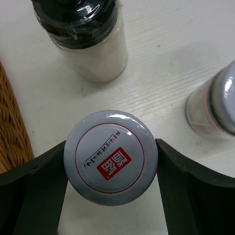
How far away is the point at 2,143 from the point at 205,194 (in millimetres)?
177

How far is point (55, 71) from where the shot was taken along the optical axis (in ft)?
0.78

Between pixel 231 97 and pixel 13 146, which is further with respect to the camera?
pixel 13 146

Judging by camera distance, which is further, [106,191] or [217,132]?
[217,132]

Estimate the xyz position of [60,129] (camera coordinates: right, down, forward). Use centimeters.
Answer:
(-6.7, 1.4, 23.1)

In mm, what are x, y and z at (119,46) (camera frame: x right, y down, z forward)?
(2, -63, 171)

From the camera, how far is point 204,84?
0.534 ft

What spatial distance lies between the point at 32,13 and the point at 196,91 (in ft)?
0.74

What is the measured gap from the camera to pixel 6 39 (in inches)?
9.82

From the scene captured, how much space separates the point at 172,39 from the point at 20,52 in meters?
0.19

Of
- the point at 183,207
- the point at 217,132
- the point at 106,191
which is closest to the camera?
the point at 183,207

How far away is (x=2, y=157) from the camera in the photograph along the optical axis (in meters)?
0.17

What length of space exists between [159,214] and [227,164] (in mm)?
94

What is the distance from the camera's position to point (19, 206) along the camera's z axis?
2.77 inches

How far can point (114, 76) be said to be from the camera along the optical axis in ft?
0.73

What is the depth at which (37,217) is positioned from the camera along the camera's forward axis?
85mm

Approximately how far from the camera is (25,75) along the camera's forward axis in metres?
0.24

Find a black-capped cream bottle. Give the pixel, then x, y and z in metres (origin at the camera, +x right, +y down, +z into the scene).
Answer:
(86, 37), at (-0.021, -0.055, 0.132)
